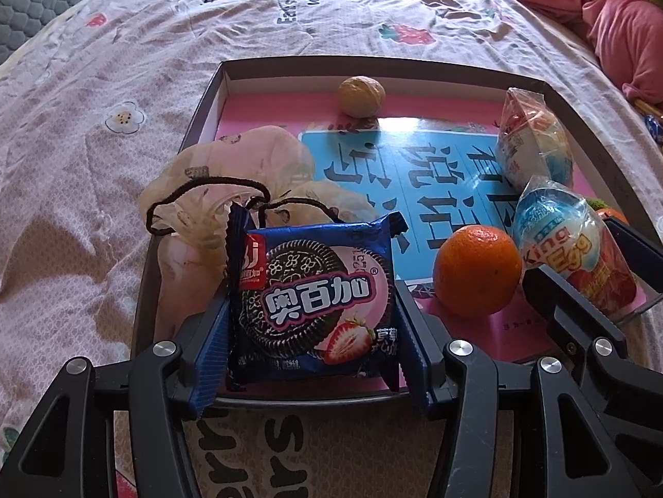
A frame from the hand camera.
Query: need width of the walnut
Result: 3.3 centimetres
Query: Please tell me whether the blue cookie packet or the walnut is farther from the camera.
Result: The walnut
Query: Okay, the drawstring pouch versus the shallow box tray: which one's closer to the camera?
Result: The drawstring pouch
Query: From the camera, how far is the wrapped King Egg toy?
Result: 10.0 centimetres
